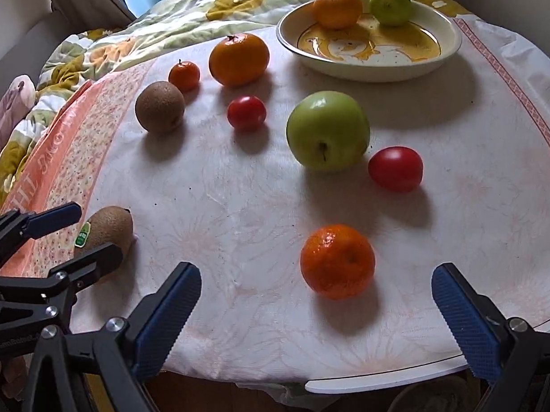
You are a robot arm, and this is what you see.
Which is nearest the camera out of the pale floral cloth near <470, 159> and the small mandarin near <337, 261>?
the small mandarin

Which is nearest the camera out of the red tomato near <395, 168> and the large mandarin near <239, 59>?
the red tomato

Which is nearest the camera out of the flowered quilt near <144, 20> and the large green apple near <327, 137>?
the large green apple

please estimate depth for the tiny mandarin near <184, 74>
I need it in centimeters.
25.5 centimeters

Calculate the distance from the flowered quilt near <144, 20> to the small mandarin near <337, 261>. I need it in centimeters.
145.9 centimeters

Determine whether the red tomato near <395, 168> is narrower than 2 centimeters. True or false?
false

